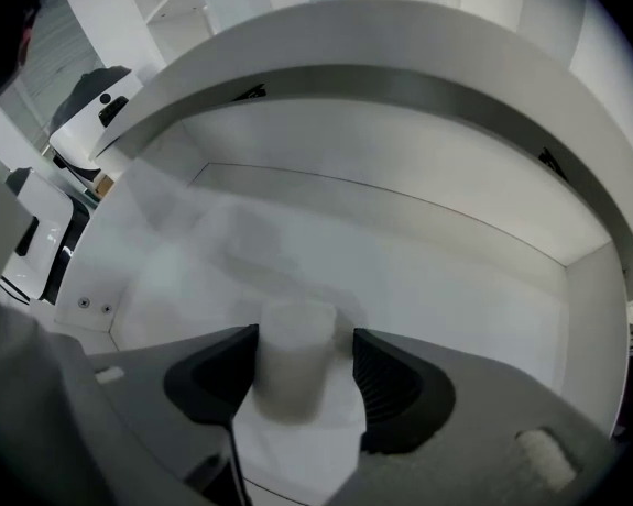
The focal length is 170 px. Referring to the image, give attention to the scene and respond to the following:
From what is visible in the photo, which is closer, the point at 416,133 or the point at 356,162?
the point at 416,133

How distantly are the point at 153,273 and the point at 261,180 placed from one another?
0.183 metres

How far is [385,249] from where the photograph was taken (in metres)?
0.154

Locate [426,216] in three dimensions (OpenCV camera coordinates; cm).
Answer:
(12.2, -4.0, 16.5)

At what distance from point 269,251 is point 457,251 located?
7.68 inches

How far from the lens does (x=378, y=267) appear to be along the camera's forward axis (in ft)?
0.484

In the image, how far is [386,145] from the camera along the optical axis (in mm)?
140

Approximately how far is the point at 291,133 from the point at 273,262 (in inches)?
5.62

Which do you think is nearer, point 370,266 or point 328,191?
point 370,266

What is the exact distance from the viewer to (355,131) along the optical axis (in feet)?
0.455

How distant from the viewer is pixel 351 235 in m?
0.161

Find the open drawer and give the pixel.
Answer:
(480, 271)

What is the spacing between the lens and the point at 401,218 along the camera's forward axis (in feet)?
0.541

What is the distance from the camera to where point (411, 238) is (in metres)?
0.156

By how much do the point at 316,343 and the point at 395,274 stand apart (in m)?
0.099

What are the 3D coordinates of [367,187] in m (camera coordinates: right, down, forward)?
(0.059, -0.075, 0.182)

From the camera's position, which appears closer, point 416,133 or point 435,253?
point 416,133

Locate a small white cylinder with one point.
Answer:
[295,340]

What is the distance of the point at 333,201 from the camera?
0.581 ft
